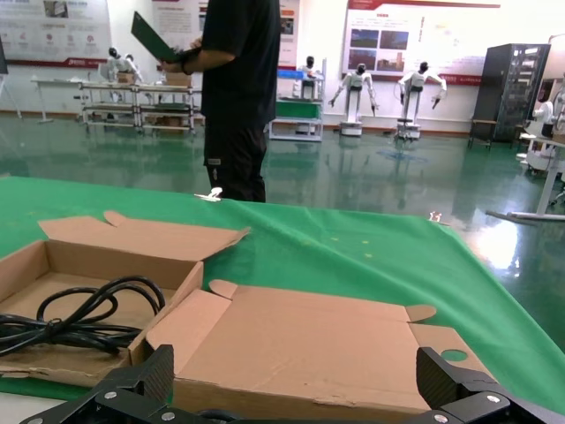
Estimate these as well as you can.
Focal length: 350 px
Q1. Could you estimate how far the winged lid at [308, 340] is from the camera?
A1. 0.39 meters.

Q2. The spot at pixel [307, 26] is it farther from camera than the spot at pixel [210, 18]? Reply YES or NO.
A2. YES.

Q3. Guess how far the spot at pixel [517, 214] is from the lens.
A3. 3.01 meters.

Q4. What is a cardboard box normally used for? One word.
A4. Packaging

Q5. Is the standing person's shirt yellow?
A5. No, it's black.

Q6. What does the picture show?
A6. Open cardboard boxes, one holding a coiled black cable, sit on a green-covered table in a room where a person stands and several white-and-black robots line the far wall.

